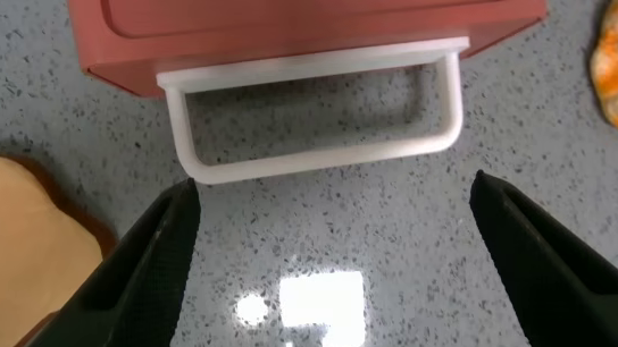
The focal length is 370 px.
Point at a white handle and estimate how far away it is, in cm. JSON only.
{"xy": [197, 79], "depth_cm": 16.7}
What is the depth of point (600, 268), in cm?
7.8
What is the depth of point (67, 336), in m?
0.07
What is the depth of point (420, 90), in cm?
23.3
